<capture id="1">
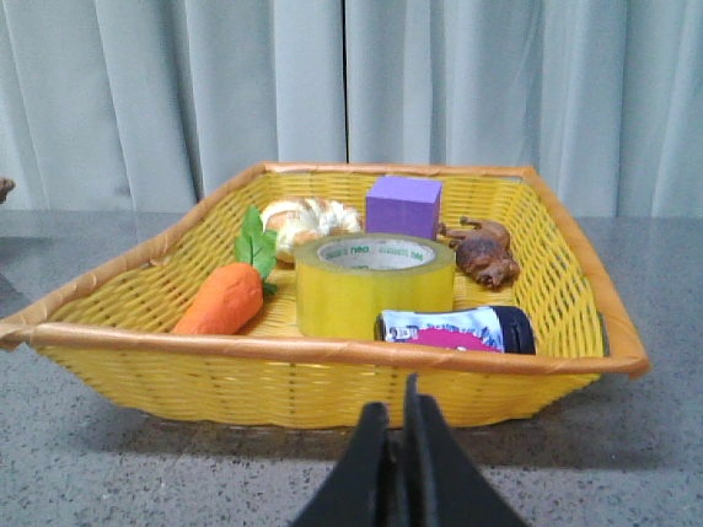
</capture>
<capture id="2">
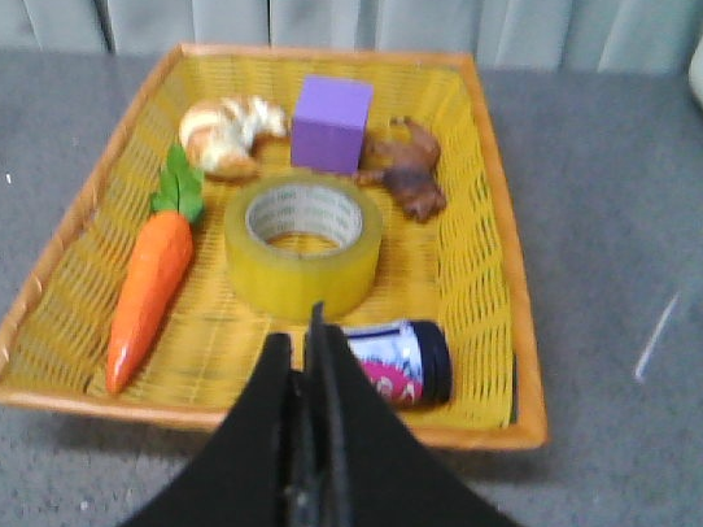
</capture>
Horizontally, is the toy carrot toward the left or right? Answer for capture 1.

left

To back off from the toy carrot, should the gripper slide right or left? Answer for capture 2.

right

